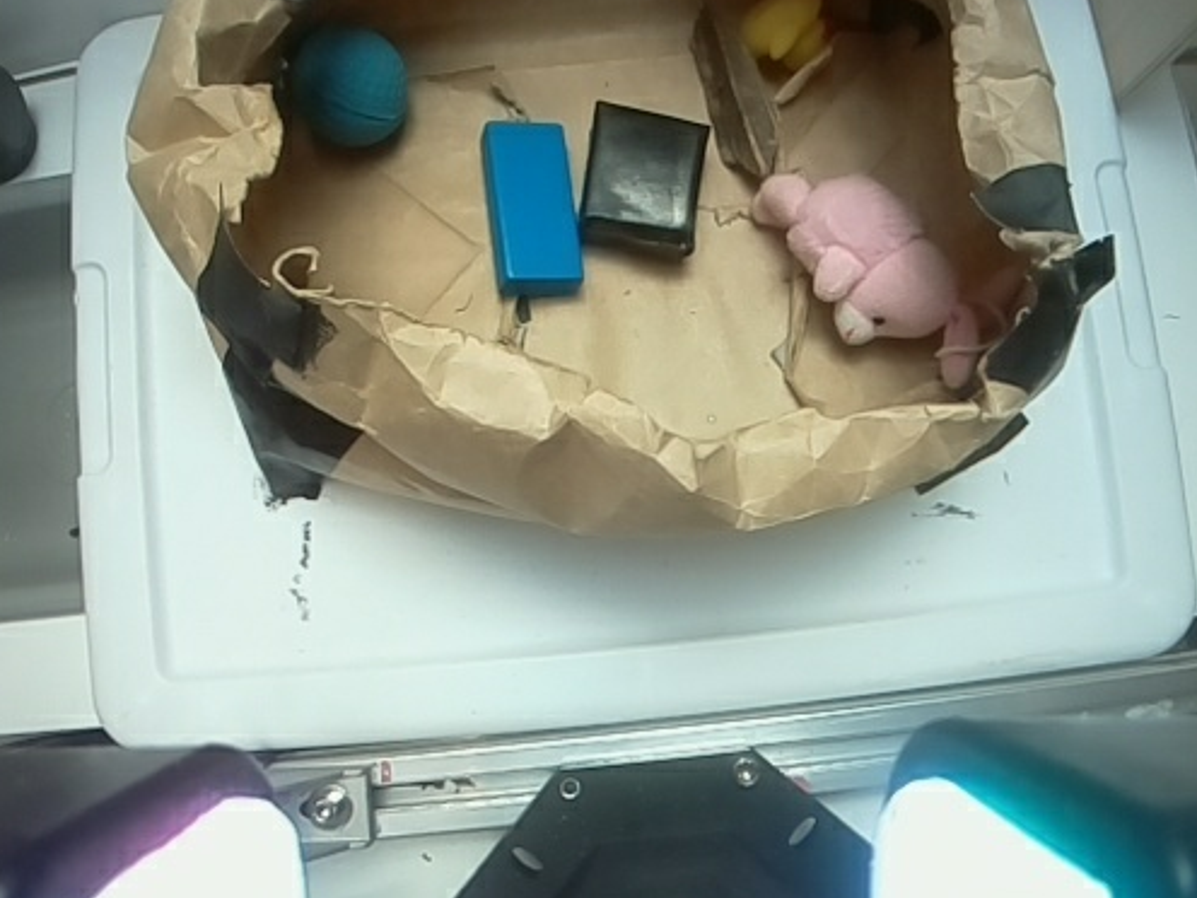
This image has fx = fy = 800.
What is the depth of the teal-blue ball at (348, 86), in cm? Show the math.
Physical span ~ 4.1 cm
Edge pixels: (348, 27), (348, 146)
Span in pixels = 146 - 27 = 119 px
Distance from the camera = focal length * physical span / span in pixels = 800 * 4.1 / 119 = 27.6 cm
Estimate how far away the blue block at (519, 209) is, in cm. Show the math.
Physical span ~ 3.0 cm
Edge pixels: (491, 213), (572, 202)
Span in pixels = sqrt((572 - 491)**2 + (213 - 202)**2) = 82 px
Distance from the camera = focal length * physical span / span in pixels = 800 * 3.0 / 82 = 29.3 cm
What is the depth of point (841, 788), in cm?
28.9
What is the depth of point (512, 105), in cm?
30.5
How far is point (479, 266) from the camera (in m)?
0.301
